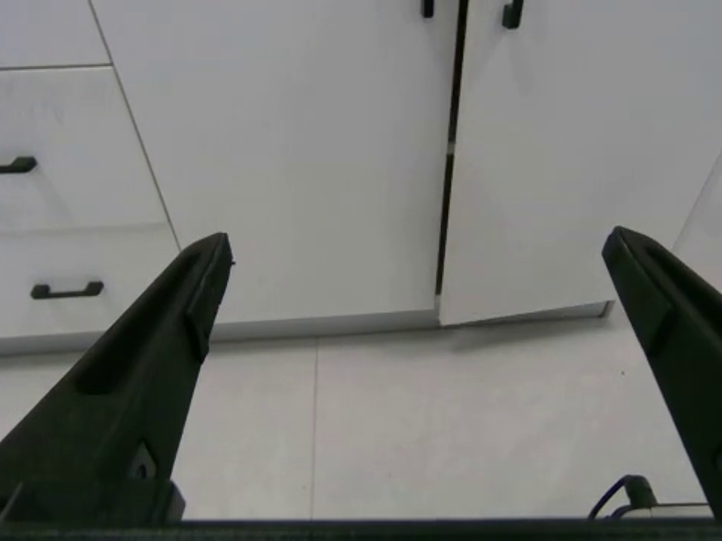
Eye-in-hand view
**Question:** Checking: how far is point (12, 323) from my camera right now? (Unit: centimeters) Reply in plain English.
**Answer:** Point (12, 323) appears at a camera distance of 81.7 centimeters.

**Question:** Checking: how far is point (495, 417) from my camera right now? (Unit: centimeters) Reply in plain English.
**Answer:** Point (495, 417) appears at a camera distance of 78.4 centimeters.

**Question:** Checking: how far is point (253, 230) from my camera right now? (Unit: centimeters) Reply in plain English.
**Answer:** Point (253, 230) appears at a camera distance of 70.5 centimeters.

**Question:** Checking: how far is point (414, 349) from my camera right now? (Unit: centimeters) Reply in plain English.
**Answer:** Point (414, 349) appears at a camera distance of 88.6 centimeters.

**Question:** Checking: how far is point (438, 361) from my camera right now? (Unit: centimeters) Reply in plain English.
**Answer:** Point (438, 361) appears at a camera distance of 86.5 centimeters.

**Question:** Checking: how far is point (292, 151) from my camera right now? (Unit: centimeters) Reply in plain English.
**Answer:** Point (292, 151) appears at a camera distance of 62.9 centimeters.

